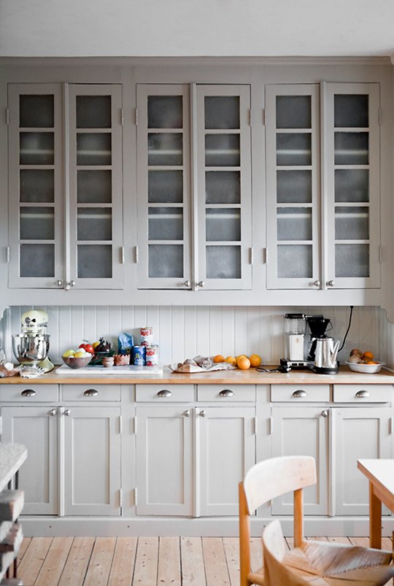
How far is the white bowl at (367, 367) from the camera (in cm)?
326.2
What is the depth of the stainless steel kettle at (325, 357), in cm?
323.8
